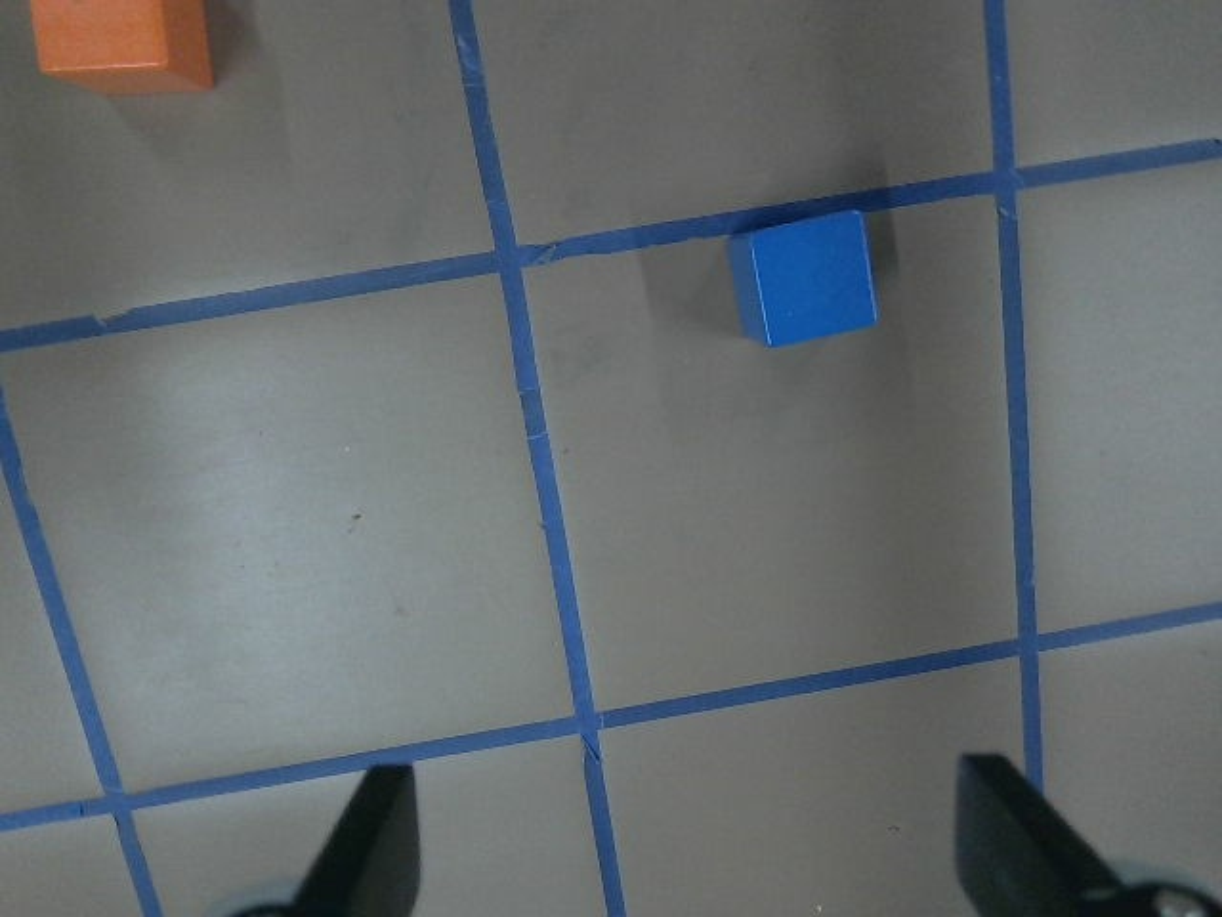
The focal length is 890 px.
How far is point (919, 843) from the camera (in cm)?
49.7
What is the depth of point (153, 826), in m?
0.464
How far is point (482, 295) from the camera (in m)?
0.416
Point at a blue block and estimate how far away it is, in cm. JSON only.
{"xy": [804, 285], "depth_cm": 37.6}
